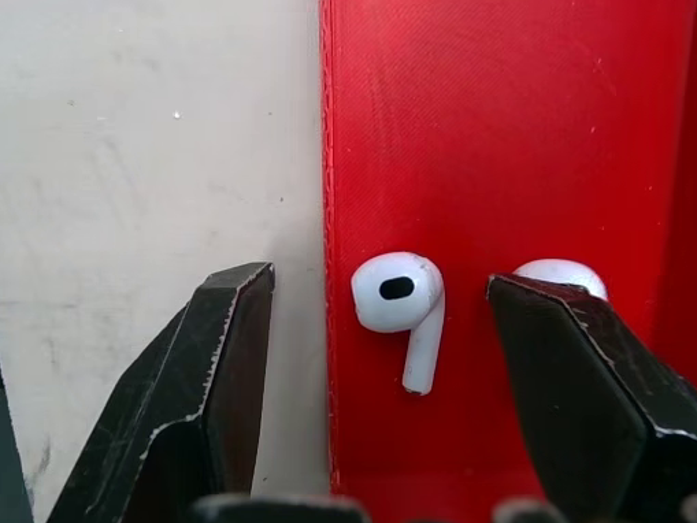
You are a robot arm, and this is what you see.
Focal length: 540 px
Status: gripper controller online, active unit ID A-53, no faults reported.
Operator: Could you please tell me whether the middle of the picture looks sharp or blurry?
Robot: Fairly sharp
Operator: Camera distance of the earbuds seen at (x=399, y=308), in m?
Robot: 0.101 m
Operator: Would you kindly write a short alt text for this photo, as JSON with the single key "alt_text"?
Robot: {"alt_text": "Two white earbuds on a red surface, one partly hidden behind a dark gripper finger"}
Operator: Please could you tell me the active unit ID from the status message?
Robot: The active unit ID is A-53.
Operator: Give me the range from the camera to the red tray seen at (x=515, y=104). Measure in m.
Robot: 0.104 m
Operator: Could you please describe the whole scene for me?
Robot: A white earbud with a dark oval mark lies on a bright red surface, and a second white item that looks similar is partly hidden behind a black gripper finger. Another worn black finger is on the left, over a pale, slightly marked surface.
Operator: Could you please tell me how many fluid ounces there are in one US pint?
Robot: 16 US fluid ounces
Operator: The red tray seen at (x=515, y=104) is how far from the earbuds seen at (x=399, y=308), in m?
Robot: 0.045 m
